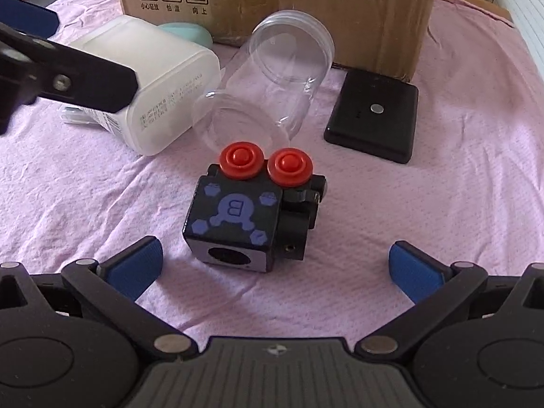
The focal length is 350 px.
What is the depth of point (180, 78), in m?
0.160
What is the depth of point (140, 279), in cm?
11.1
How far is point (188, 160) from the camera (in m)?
0.185
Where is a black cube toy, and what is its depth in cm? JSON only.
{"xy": [237, 220], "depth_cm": 13.2}
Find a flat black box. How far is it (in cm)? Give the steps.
Position in the image: (371, 116)
Endpoints: (335, 102), (415, 126)
Size in the image = sqrt((415 - 335)^2 + (126 - 102)^2) = 84 px
Actual size ≈ 5.0 cm
Distance from the camera = focal length * actual size / size in the image = 350 * 5.0 / 84 = 20.8 cm
